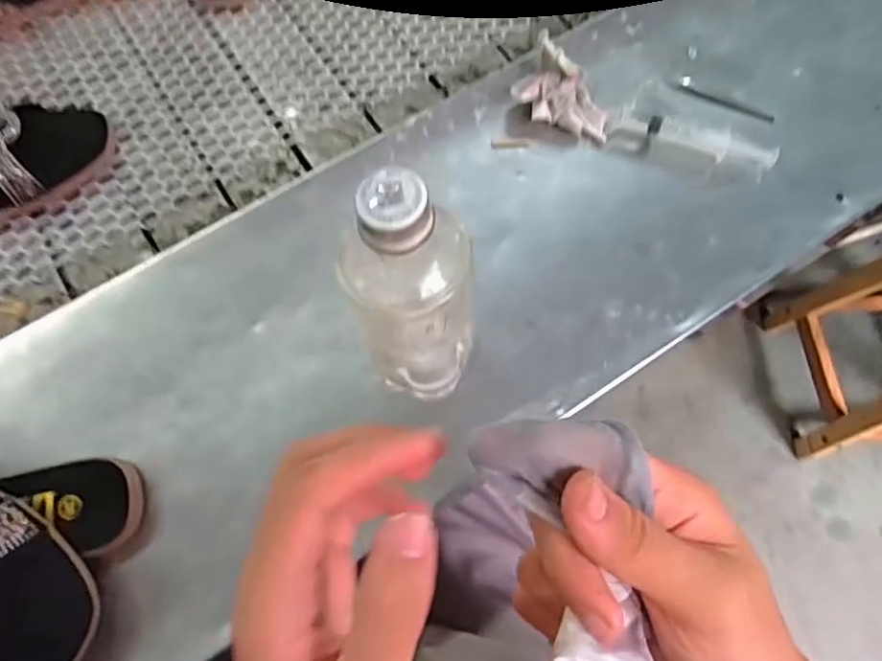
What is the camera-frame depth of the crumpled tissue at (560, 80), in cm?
43.7
